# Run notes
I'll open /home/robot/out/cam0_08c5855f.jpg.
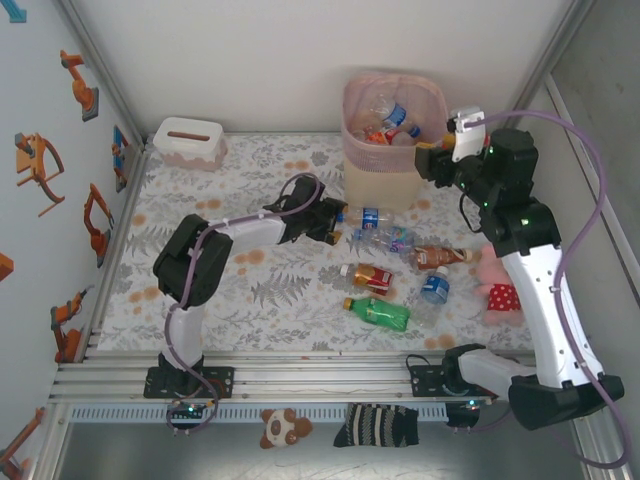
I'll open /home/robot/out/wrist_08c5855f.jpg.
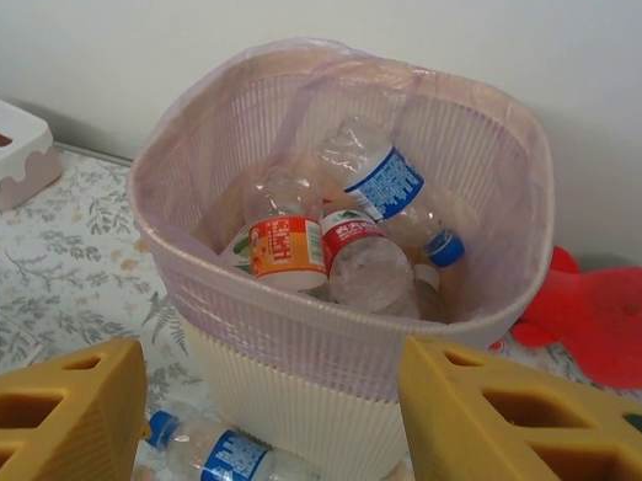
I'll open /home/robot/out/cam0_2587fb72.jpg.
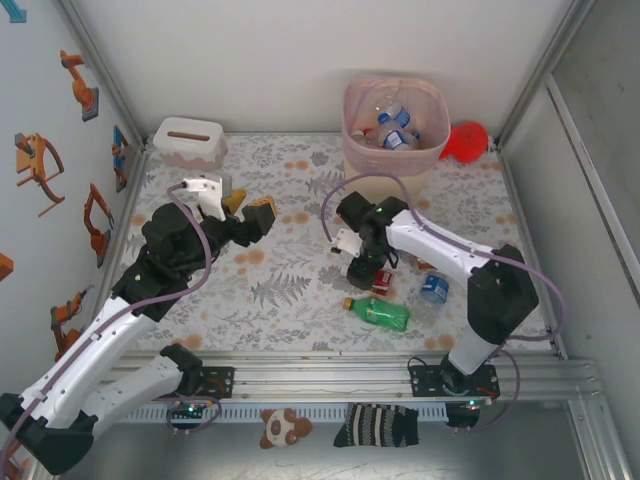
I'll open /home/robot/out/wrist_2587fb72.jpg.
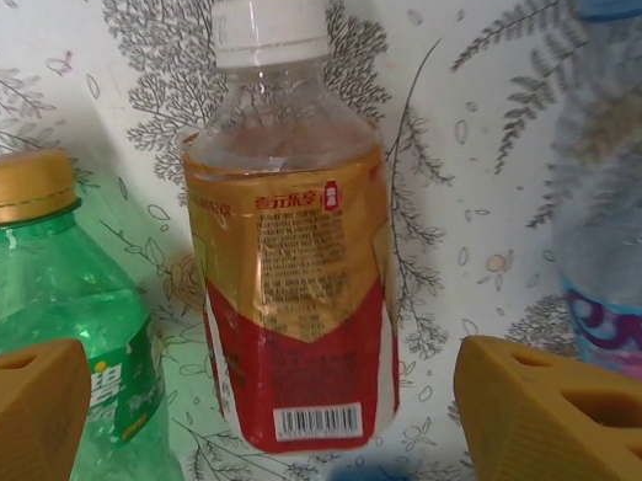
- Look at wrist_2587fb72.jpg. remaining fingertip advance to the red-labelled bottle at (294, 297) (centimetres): 2.9
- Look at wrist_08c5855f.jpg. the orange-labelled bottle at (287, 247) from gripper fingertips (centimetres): 25.8
